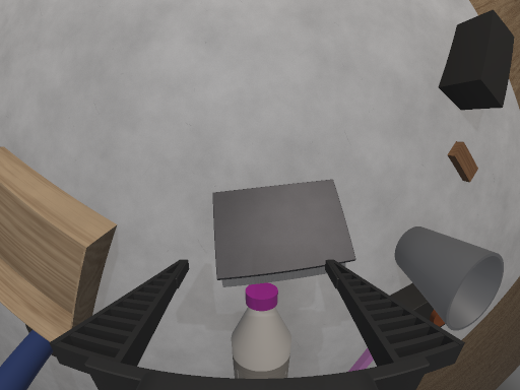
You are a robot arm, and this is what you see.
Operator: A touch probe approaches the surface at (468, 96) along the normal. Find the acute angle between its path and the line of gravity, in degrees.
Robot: 90°.
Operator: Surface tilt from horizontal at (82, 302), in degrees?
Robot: 90°.
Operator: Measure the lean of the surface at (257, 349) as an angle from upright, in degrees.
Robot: 63°.
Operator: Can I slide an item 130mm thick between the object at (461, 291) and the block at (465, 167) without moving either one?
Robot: No.
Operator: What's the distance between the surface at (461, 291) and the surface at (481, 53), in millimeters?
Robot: 246mm.
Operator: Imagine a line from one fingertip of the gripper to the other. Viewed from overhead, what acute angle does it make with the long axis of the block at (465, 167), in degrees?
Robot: 41°.
